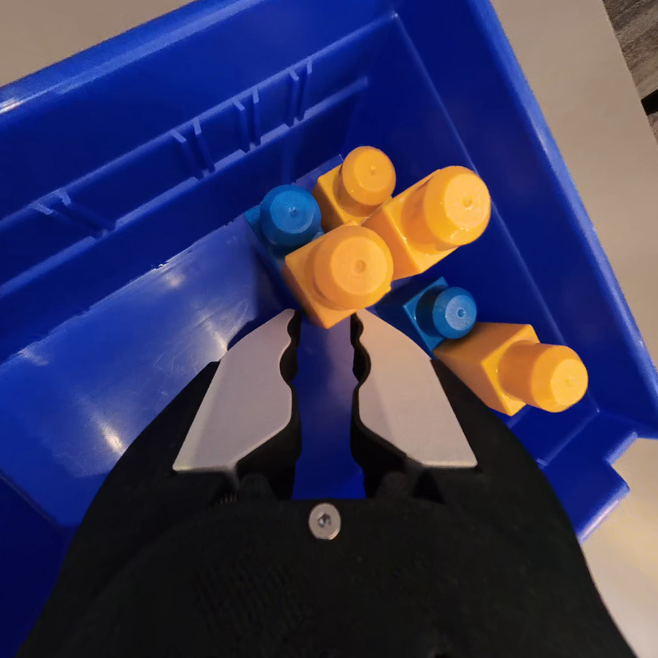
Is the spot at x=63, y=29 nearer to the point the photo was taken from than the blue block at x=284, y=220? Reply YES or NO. NO
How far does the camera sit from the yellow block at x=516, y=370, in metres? roughly 0.115 metres
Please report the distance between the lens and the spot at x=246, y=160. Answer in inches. roughly 4.8 inches
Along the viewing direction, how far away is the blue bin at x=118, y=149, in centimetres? roughly 8.4 centimetres
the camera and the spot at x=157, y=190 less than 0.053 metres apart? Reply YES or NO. NO
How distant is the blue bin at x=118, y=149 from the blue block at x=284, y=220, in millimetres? roughly 56 millimetres
